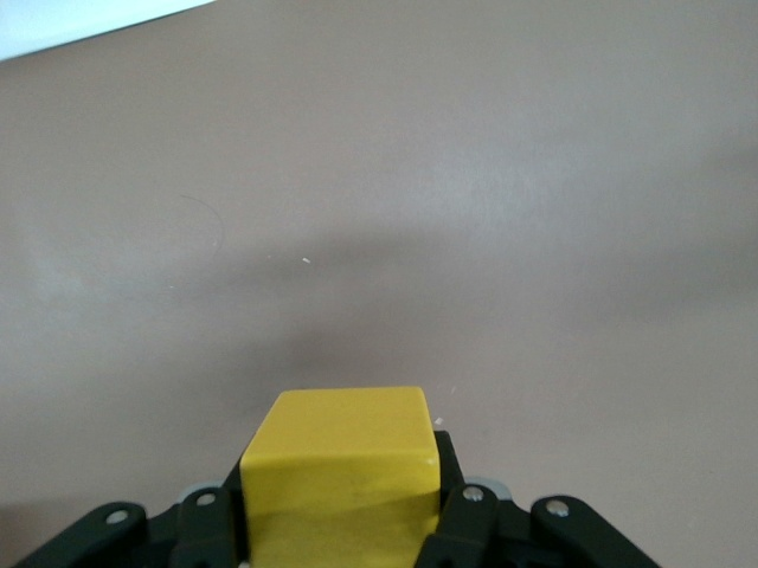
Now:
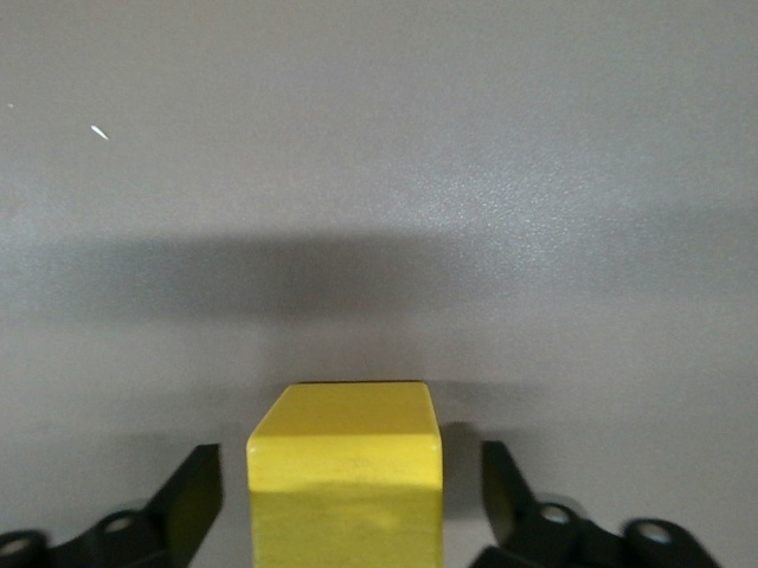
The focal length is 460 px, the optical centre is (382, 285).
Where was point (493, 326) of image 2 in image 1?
[491, 308]
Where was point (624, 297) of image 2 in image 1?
[547, 286]
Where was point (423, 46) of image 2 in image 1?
[439, 195]
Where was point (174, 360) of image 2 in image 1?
[355, 347]
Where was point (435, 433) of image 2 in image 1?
moved
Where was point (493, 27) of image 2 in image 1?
[468, 182]
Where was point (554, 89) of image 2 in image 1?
[499, 203]
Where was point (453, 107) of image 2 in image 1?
[457, 219]
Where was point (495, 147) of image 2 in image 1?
[478, 232]
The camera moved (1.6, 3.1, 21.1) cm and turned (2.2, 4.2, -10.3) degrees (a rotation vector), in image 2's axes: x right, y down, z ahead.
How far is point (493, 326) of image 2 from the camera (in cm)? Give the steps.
Same point in image 1: (491, 308)
Lens distortion: small
With the camera's turn undone = (491, 308) rotated by (-2.2, -4.2, 10.3) degrees = (449, 341)
Shift in x = 449 - 493 = -44 px
Pixels from centre = 449 - 382 = 67 px
Depth = (focal length · move right - pixels from centre · move ahead) / shift = (460 · 1.6 - 67 · 21.1) / (-44) = (736 - 1413.7) / (-44) = -677.7 / (-44) = 15.4 cm
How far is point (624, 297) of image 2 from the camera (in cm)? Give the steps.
Same point in image 1: (547, 286)
Lens distortion: small
With the camera's turn undone = (547, 286) rotated by (-2.2, -4.2, 10.3) degrees = (506, 329)
Shift in x = 506 - 624 = -118 px
Pixels from centre = 506 - 382 = 124 px
Depth = (focal length · move right - pixels from centre · move ahead) / shift = (460 · 1.6 - 124 · 21.1) / (-118) = (736 - 2616.4) / (-118) = -1880.4 / (-118) = 15.9 cm
